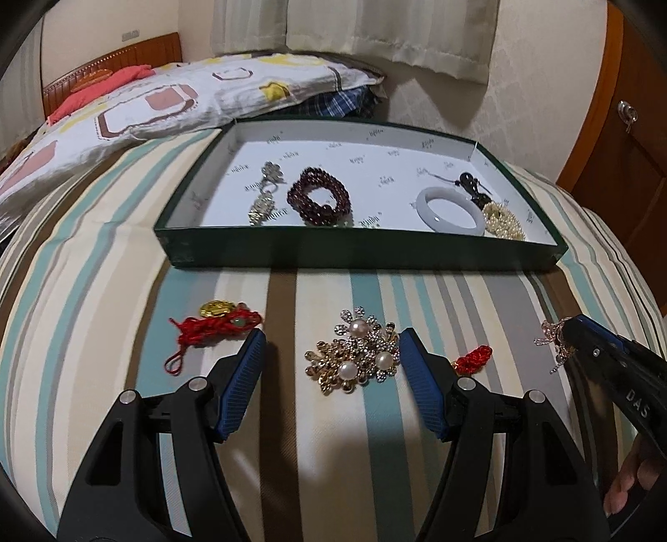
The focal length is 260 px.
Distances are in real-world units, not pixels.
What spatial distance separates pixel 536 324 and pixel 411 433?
13.3cm

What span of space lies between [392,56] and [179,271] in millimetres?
942

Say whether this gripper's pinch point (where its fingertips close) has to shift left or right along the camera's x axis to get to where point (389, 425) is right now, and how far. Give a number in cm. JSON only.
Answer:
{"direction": "right", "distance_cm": 2.7}

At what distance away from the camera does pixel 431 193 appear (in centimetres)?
22.6

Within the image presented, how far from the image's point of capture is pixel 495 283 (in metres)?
0.172

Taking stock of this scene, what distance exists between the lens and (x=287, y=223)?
18.9 cm

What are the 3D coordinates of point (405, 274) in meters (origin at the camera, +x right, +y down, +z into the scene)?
(0.049, 0.004, 0.168)

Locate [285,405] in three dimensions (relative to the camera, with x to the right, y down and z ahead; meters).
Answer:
(-0.023, 0.065, 0.109)

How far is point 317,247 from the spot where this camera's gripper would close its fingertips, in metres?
0.051

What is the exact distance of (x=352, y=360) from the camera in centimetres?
11.6

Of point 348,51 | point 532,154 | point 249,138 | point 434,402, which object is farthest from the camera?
point 348,51

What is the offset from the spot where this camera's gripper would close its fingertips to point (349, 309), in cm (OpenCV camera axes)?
(1.0, -1.2, 1.7)

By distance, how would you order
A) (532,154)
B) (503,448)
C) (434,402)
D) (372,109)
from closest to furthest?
(434,402), (503,448), (532,154), (372,109)

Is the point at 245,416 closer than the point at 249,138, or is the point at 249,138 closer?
the point at 245,416

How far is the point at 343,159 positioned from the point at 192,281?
202 mm

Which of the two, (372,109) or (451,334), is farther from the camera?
(372,109)

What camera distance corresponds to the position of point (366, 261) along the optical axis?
16.1 cm

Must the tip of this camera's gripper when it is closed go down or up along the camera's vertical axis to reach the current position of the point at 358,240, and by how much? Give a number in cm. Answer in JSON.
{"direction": "up", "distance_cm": 5.1}

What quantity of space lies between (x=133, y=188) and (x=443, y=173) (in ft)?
1.193

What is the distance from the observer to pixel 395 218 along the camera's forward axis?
206 mm

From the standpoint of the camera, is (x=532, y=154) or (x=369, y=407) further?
(x=532, y=154)

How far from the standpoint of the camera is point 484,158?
0.283 metres

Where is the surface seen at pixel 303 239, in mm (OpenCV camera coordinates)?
(-17, -17, 142)

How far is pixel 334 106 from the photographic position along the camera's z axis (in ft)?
2.247

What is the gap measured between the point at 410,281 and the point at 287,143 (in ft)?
0.745

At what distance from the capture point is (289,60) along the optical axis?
0.693 m

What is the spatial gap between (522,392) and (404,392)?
3.33 inches
